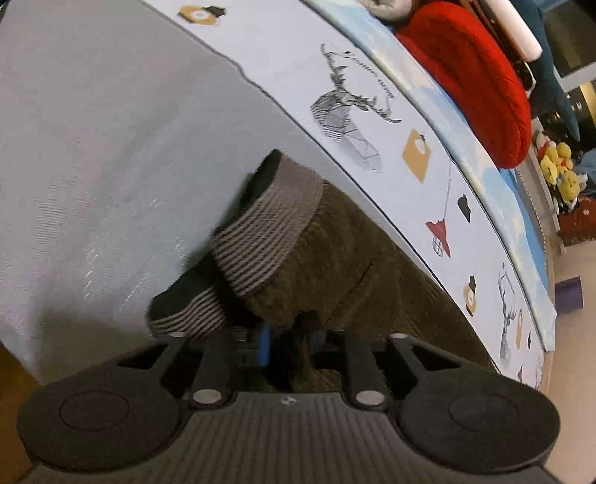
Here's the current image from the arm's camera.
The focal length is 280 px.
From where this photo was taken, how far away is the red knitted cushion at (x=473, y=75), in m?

Approx. 0.532m

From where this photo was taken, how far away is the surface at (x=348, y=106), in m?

Approx. 0.352m

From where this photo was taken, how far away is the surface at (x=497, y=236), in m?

Approx. 0.578m

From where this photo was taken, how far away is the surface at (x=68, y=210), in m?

Approx. 0.153m

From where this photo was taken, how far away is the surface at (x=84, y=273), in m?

Approx. 0.152m

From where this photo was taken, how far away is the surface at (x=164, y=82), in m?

Approx. 0.215m

